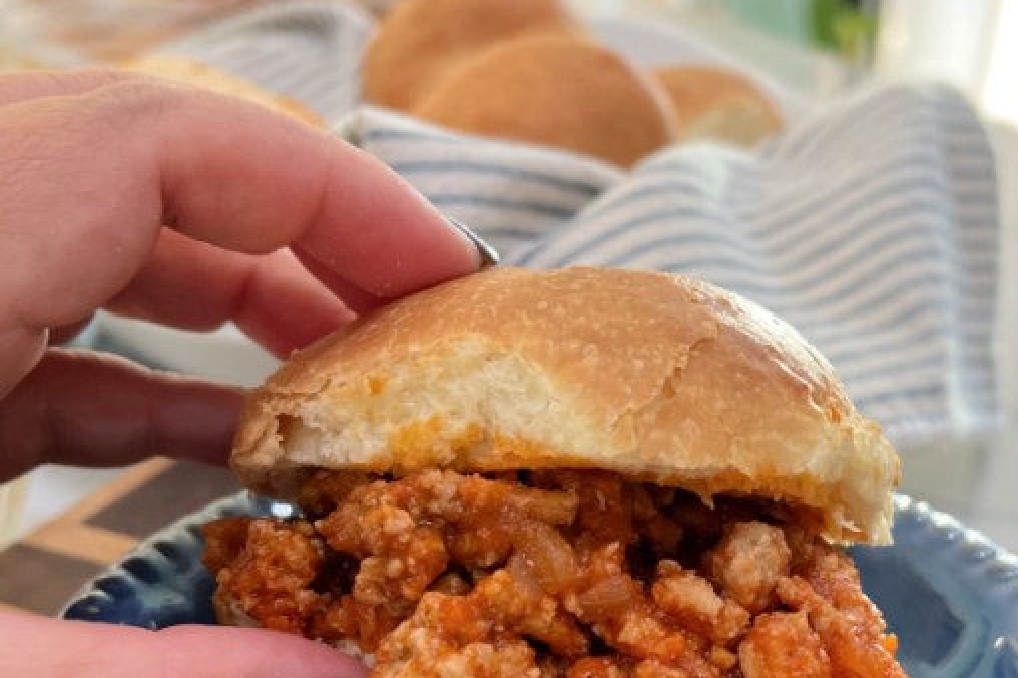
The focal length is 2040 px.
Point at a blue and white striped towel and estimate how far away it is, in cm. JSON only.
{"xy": [714, 213], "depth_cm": 47.4}
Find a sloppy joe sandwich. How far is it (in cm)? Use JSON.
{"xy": [574, 558], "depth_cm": 30.8}
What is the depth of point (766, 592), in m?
0.31
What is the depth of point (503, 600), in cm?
30.2
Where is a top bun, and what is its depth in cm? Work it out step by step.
Position in the image: (578, 398)
Opposite edges: (271, 380), (886, 440)
Size in the image = √((886 − 271)² + (440 − 380)²) = 618 px
Real size ≈ 9.3 cm
Depth = focal length × real size ÷ size in the image = 2040 × 9.3 ÷ 618 = 30.7 cm
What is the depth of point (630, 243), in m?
0.45
